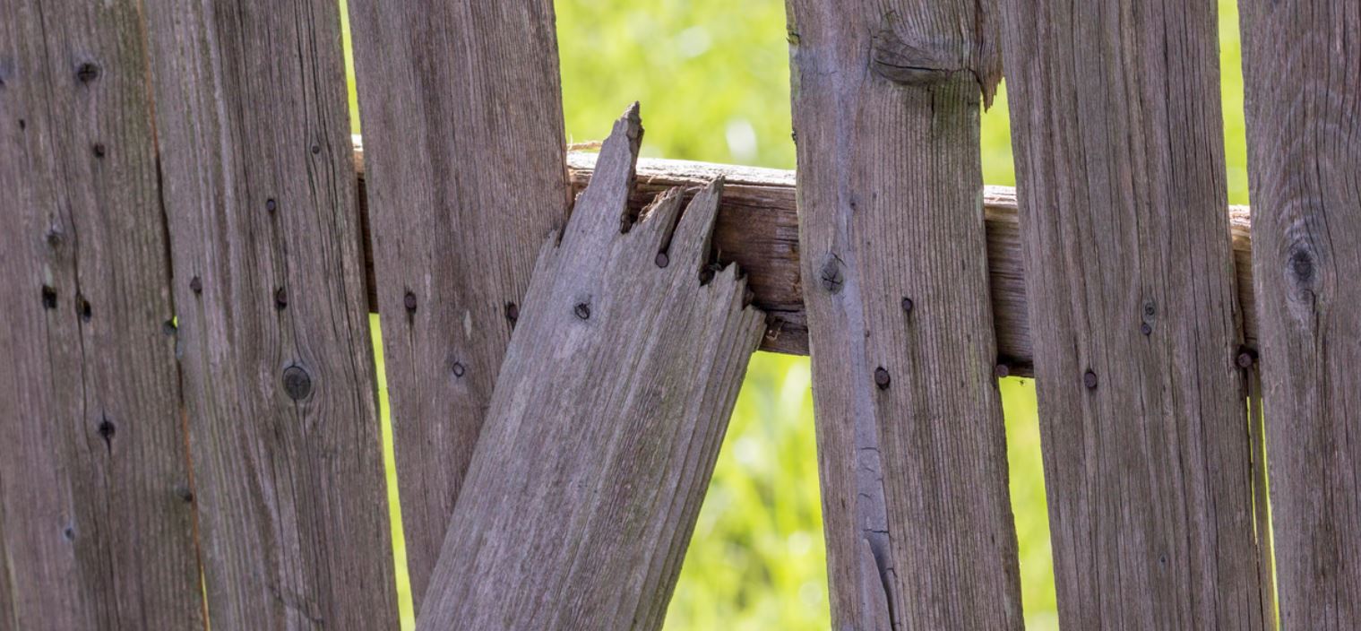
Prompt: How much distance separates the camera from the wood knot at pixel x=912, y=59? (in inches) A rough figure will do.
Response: 43 inches.

